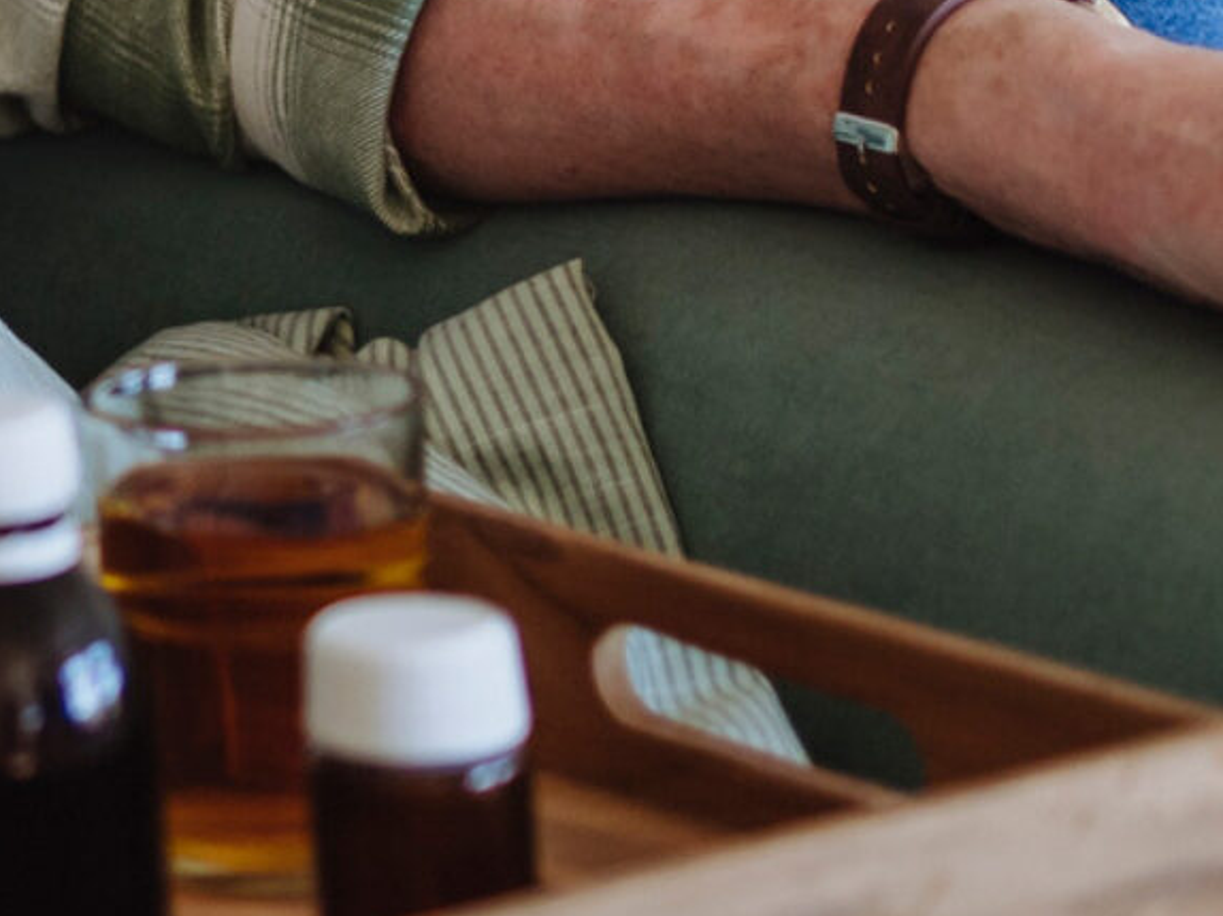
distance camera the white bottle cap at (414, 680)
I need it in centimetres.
64.9

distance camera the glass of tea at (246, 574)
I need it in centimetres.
73.8

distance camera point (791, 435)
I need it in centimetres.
94.5

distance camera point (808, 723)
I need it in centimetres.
93.6

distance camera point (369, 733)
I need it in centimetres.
65.5

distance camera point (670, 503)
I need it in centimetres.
97.9

